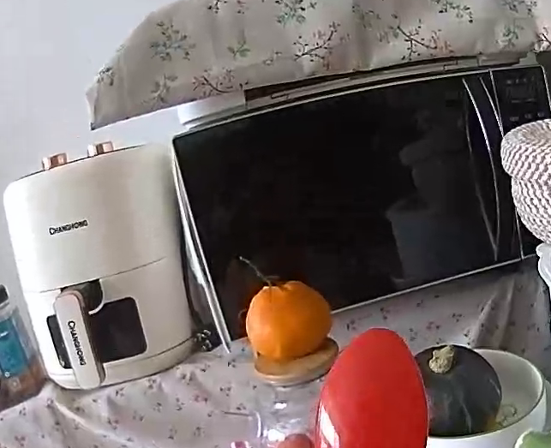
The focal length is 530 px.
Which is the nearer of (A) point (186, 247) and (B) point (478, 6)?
(B) point (478, 6)

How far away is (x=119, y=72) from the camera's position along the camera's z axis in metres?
0.50

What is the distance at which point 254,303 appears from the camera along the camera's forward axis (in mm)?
487

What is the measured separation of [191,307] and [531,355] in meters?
0.47

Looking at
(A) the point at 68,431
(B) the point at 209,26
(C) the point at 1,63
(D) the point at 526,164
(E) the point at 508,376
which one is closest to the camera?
(D) the point at 526,164

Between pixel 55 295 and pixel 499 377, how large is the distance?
1.720 ft

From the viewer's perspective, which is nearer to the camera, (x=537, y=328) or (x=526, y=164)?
(x=526, y=164)

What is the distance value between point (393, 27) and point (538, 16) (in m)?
0.17

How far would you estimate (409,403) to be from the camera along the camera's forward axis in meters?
0.11

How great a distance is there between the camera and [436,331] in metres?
0.64

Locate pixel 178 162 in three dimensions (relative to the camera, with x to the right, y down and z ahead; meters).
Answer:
(-0.104, -0.068, 0.559)

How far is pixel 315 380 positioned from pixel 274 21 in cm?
36.7

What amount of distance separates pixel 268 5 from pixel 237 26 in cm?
3.9

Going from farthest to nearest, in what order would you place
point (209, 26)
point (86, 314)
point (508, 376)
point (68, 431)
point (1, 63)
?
point (1, 63) → point (68, 431) → point (86, 314) → point (209, 26) → point (508, 376)

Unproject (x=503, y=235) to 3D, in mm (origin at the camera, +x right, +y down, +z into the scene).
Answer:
(276, 8, 605)

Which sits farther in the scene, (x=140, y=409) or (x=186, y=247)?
(x=186, y=247)

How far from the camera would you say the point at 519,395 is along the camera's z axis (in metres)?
0.41

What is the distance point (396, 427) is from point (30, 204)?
61.8 centimetres

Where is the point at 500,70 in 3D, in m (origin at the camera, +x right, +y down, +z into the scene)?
(0.253, -0.193, 0.571)

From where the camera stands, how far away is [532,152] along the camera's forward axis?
0.40 metres

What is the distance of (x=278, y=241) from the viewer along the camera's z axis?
1.909 feet

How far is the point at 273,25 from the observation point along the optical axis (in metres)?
0.53

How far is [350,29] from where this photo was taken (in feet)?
1.76
